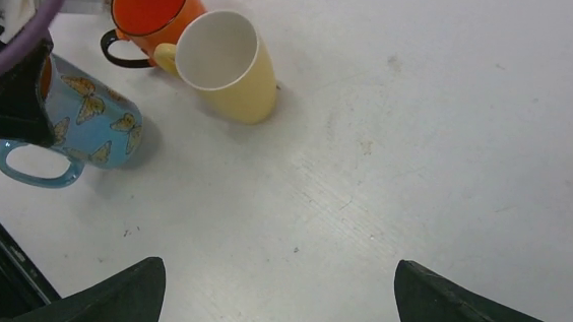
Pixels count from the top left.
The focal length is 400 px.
<question>Which sits closer to the frame's right border: the cream mug or the handle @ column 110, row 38?</question>
<answer>the cream mug</answer>
<question>After rotating the image 180 degrees, does the cream mug appear to the left of the handle?</question>
<answer>yes</answer>
